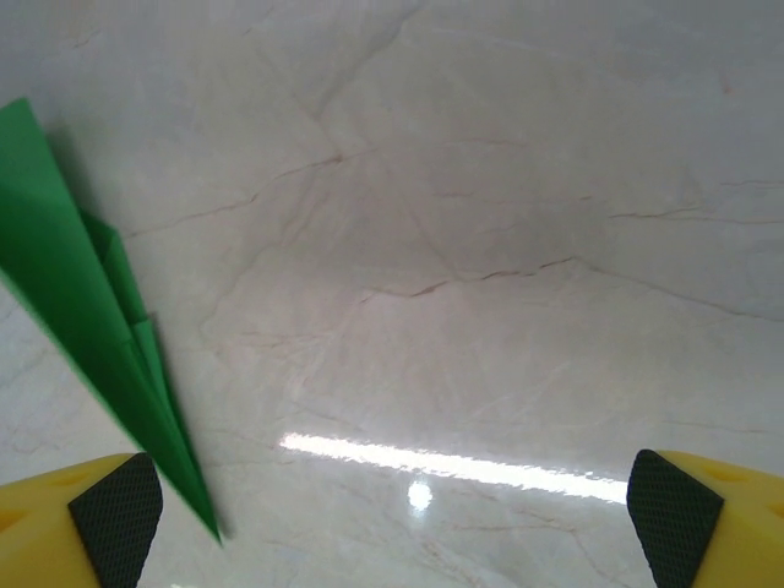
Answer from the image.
**Question:** how much to nudge the hand left or right for the green paper near (64, 262)
Tell me briefly.
**Answer:** Estimate: 13.5 centimetres left.

**Question:** Compute the distance along the gripper's forward axis from the finger tips to the green paper near (64, 262). Tell me briefly.
**Answer:** The green paper near (64, 262): 11.4 centimetres.

